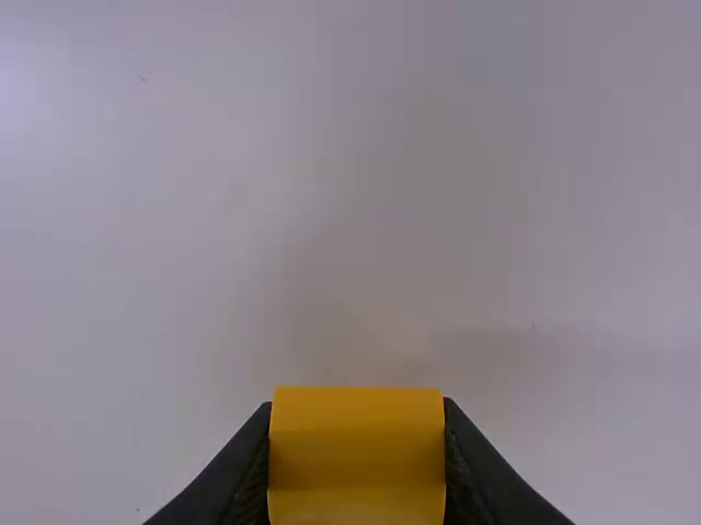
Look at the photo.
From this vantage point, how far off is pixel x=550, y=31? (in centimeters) 9.7 centimeters
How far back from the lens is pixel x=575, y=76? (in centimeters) 9.9 centimeters
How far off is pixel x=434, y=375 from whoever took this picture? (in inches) 4.8 inches
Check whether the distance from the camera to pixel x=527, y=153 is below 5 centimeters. no
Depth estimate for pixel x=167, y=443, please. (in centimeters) 13.2 centimeters
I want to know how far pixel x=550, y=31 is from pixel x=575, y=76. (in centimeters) 1.2 centimeters
